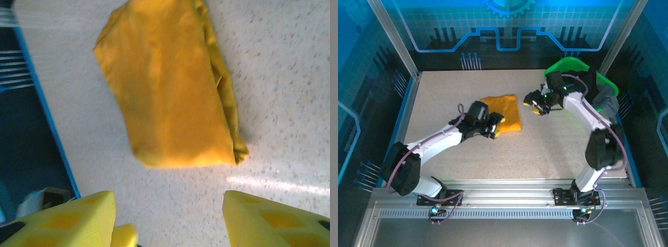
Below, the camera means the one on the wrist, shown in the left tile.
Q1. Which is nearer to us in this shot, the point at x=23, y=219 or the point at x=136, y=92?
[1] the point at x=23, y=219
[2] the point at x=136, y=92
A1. 1

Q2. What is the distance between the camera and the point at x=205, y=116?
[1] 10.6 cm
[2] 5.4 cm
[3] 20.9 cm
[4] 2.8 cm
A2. 3

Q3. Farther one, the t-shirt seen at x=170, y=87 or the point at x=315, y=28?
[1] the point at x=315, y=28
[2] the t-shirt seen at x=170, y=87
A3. 2

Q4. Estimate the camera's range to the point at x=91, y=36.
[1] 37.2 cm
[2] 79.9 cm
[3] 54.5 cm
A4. 1

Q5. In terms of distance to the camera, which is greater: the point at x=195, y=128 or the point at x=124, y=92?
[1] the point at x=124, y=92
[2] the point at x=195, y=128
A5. 1

